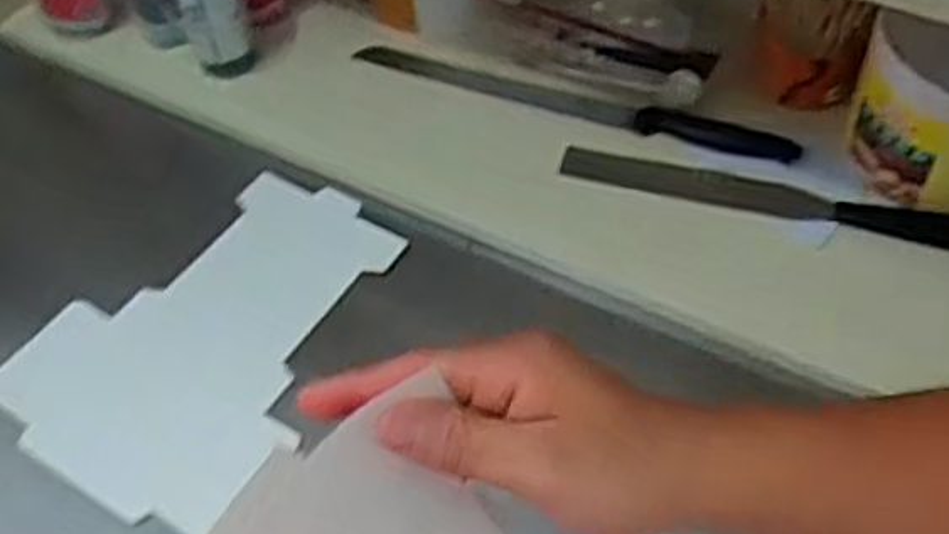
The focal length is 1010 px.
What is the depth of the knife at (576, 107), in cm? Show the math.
Edges: (355, 53), (804, 153)
True size across the view ≈ 37.6 cm
Size in pixels = √((804 - 355)² + (153 - 53)²) = 460 px
Depth = focal length · true size / size in pixels = 1010 · 37.6 / 460 = 82.6 cm
